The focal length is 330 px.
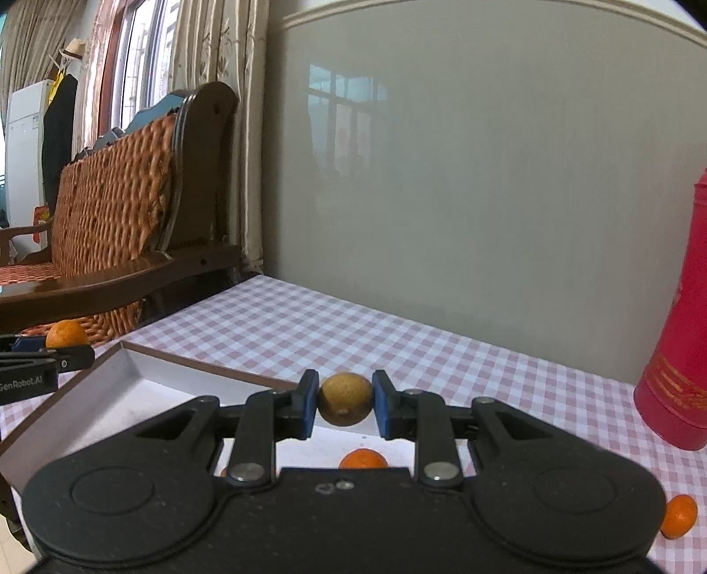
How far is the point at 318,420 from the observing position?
275 mm

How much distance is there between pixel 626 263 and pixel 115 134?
4.510ft

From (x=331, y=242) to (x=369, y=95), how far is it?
0.270 meters

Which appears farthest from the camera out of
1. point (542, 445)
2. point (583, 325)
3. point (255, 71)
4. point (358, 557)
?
point (255, 71)

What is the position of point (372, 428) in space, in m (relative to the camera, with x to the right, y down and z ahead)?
(0.023, 0.111, 0.267)

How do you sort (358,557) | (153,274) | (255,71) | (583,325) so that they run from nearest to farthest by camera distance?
(358,557), (583,325), (153,274), (255,71)

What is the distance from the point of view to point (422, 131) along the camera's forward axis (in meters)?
0.436

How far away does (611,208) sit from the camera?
315mm

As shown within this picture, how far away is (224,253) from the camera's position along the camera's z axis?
586mm

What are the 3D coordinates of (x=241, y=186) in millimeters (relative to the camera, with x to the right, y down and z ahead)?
(-207, -224, 603)

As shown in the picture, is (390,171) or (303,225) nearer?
(390,171)

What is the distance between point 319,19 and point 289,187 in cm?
35.2

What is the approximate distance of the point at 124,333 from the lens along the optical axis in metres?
0.608

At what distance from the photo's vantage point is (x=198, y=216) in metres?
0.567

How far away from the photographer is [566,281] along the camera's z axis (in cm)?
38.2

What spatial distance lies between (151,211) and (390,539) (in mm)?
650

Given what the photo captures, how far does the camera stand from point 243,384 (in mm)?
280

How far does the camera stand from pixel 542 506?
4.1 cm

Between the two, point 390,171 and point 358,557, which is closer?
point 358,557

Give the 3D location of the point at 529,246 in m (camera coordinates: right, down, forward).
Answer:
(0.254, -0.074, 0.400)

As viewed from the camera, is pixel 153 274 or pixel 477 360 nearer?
pixel 477 360

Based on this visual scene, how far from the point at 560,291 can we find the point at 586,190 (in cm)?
14.6

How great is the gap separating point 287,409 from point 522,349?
453 millimetres
